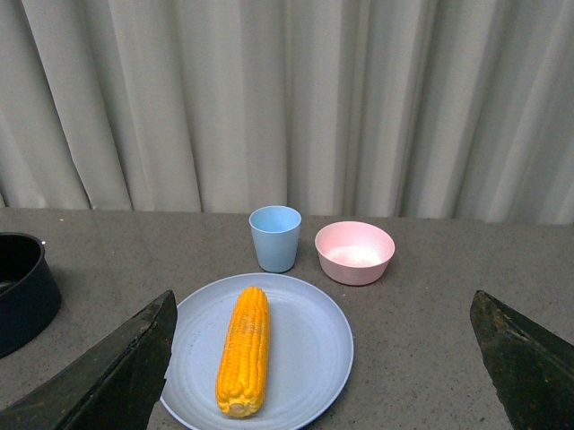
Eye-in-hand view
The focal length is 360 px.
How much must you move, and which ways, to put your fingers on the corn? left by 2.1 inches, then down by 9.0 inches, then forward by 6.9 inches
